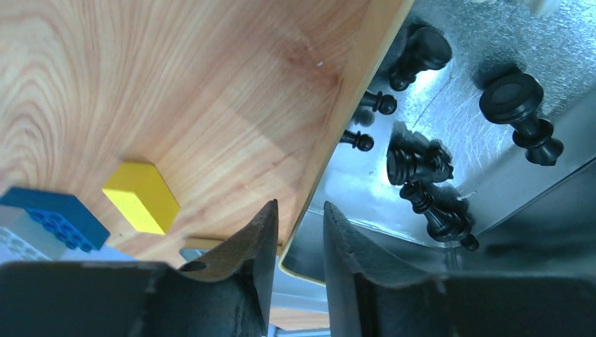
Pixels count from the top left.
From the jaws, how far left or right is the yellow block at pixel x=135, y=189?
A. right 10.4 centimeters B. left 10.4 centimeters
B.

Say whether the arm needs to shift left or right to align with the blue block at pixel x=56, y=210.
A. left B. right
A.

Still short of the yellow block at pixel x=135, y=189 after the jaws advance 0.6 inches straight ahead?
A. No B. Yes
B.

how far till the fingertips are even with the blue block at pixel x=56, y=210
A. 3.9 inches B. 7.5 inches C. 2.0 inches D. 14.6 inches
C.

